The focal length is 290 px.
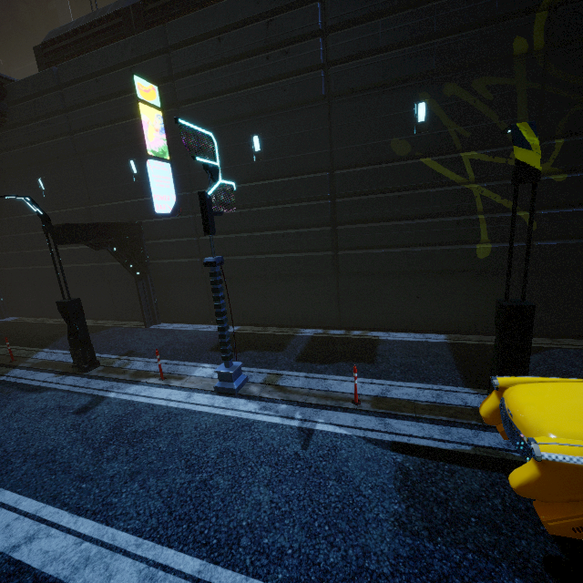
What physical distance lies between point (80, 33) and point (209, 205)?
13.1 metres

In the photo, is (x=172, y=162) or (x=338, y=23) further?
(x=172, y=162)

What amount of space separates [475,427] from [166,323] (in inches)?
514

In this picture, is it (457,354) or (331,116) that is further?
(331,116)

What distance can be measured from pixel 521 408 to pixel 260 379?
6.10 meters

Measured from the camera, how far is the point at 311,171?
10852 millimetres

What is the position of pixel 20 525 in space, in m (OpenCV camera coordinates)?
(-4.30, 3.70, 4.62)

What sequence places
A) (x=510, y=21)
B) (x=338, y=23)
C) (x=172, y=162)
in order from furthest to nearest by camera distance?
(x=172, y=162) > (x=338, y=23) > (x=510, y=21)

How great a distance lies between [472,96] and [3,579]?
14142mm

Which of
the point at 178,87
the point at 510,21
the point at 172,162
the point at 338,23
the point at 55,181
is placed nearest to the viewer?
the point at 510,21

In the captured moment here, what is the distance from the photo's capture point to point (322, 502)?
457 centimetres

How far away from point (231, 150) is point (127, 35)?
6.68m

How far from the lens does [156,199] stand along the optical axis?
36.5 ft

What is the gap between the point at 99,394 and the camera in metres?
8.30

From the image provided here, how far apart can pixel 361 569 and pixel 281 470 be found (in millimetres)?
1917

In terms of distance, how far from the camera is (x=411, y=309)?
10.7m

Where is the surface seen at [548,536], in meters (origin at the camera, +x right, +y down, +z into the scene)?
(3.39, 3.22, 3.84)

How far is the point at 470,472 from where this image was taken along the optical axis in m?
4.86

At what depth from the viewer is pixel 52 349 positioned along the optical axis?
40.0 ft

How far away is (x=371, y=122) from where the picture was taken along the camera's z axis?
9.65 meters

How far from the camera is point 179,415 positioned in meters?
7.04

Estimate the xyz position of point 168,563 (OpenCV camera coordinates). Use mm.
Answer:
(-1641, 3642, 3904)
